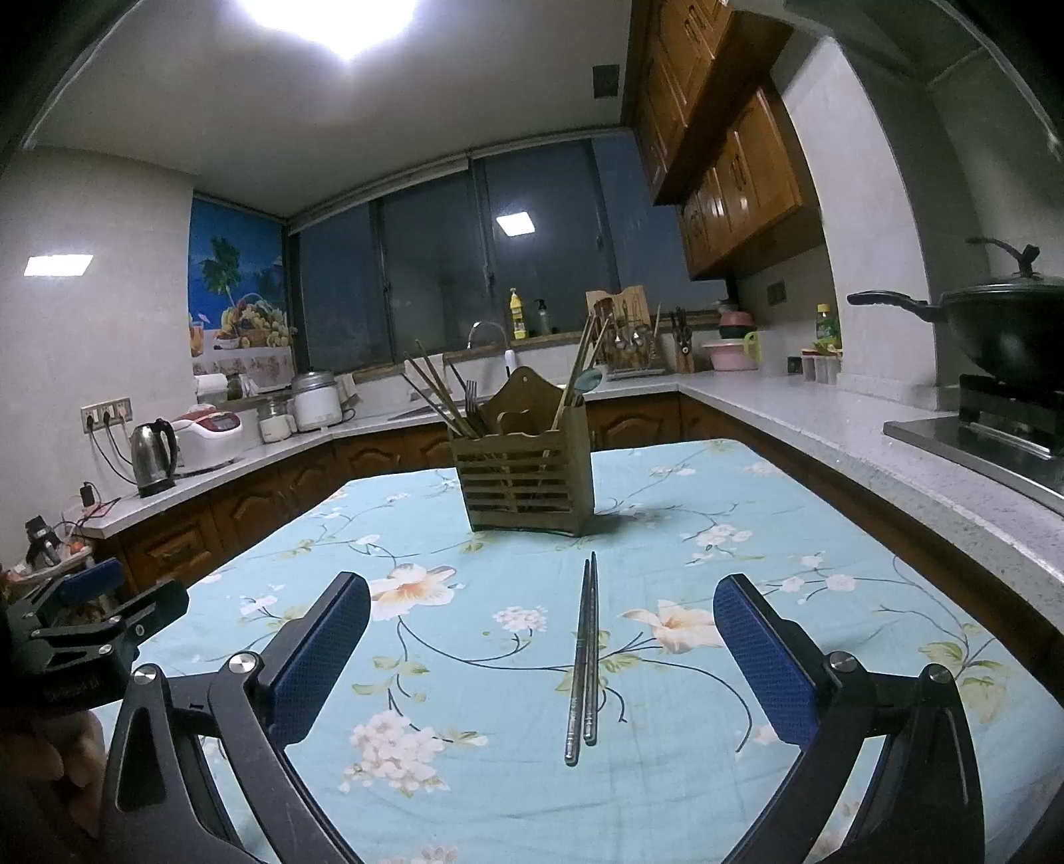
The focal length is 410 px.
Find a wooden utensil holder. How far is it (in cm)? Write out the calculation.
Location: (519, 481)
Edges: (462, 496), (591, 466)
Span in pixels = sqrt((591 - 462)^2 + (496 - 466)^2) = 132 px
Real span ≈ 15.6 cm
Distance from the camera = focal length * real span / span in pixels = 410 * 15.6 / 132 = 48.5 cm
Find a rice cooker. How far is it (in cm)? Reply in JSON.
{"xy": [316, 397], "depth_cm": 183.7}
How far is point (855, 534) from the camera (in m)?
0.303
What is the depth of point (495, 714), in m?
0.203
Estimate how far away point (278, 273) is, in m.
2.058
